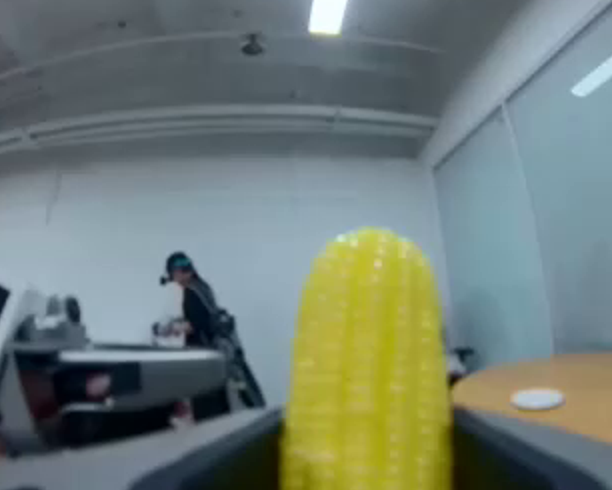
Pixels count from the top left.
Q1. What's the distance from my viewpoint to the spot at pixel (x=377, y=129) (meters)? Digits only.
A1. 2.69

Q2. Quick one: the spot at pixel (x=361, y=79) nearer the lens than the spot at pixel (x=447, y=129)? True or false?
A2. False

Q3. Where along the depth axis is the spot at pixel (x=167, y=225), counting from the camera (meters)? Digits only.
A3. 2.80

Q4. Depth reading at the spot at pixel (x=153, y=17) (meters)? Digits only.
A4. 2.23

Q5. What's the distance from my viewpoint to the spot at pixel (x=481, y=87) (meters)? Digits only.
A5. 1.94

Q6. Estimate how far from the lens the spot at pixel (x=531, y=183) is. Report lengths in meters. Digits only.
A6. 1.54

